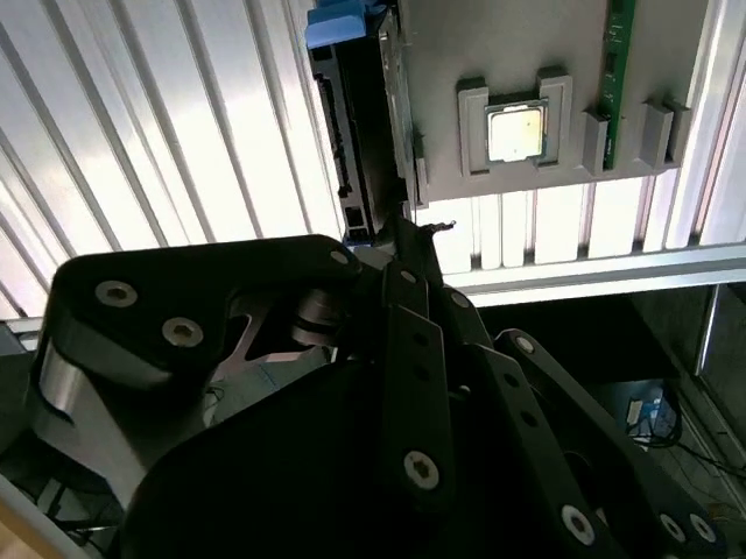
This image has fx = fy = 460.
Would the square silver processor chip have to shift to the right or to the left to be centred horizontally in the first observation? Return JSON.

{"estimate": "left"}

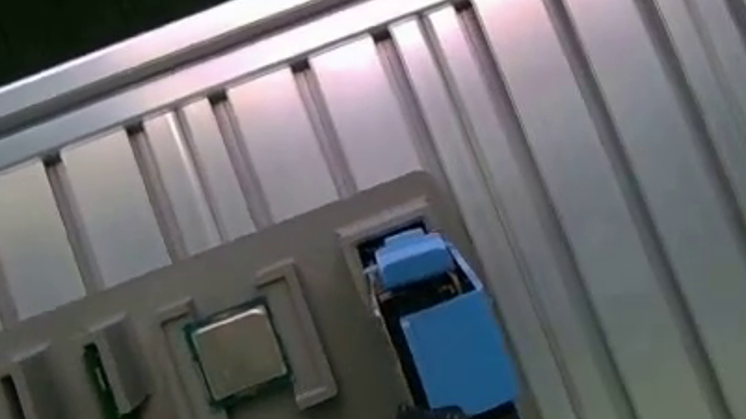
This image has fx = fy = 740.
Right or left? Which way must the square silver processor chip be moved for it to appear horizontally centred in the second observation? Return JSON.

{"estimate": "right"}

